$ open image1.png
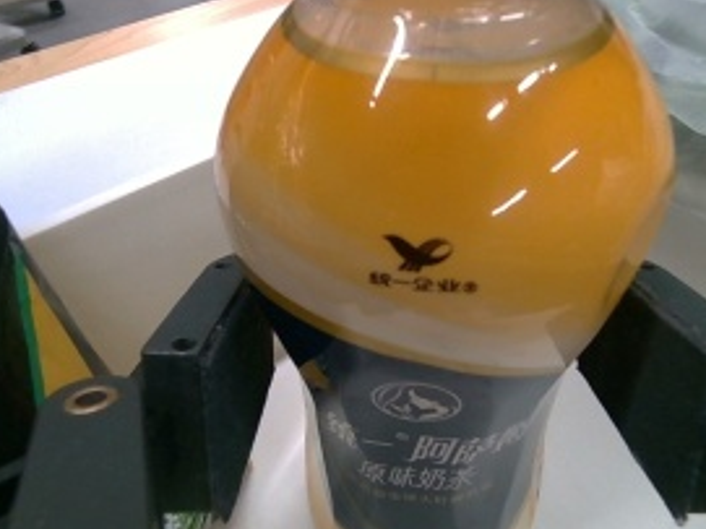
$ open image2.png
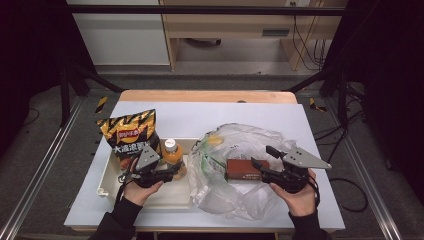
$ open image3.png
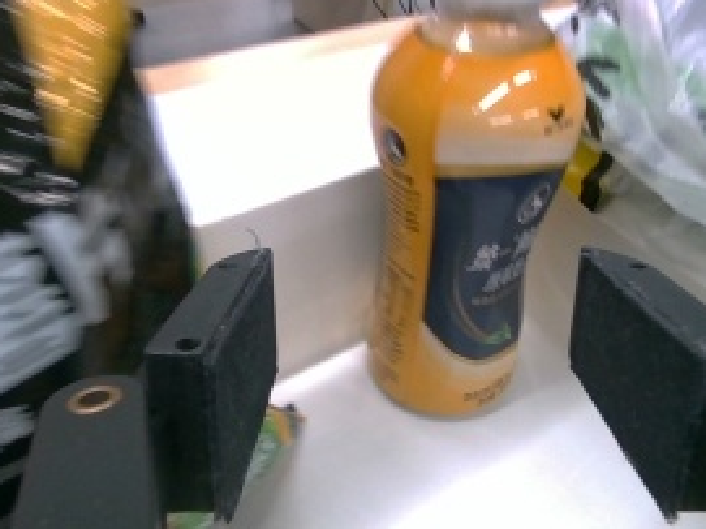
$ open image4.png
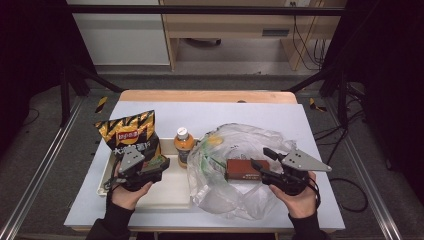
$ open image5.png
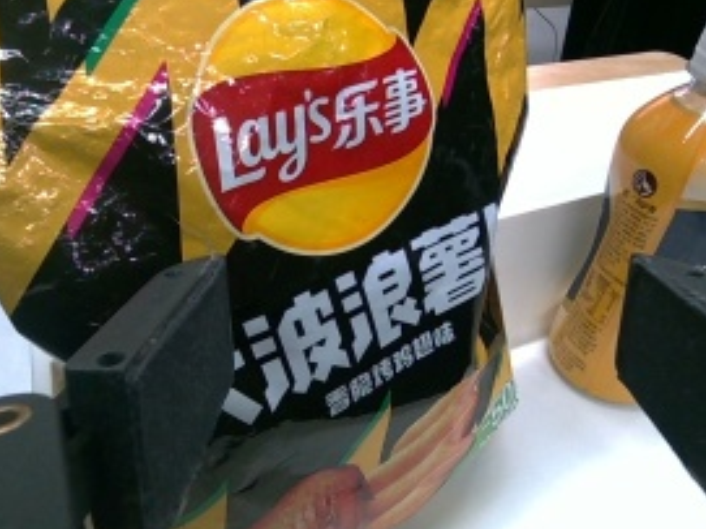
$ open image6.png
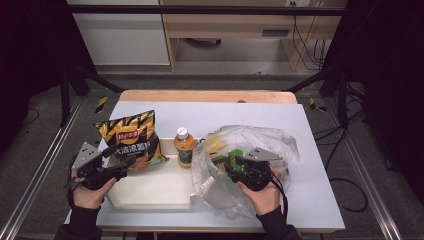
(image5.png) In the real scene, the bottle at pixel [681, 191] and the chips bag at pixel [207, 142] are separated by 6.5 inches, point to point.
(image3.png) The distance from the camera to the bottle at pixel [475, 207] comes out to 6.0 inches.
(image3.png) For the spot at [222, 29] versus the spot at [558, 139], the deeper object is the spot at [222, 29].
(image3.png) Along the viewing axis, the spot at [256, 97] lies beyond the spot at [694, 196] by 10.3 inches.
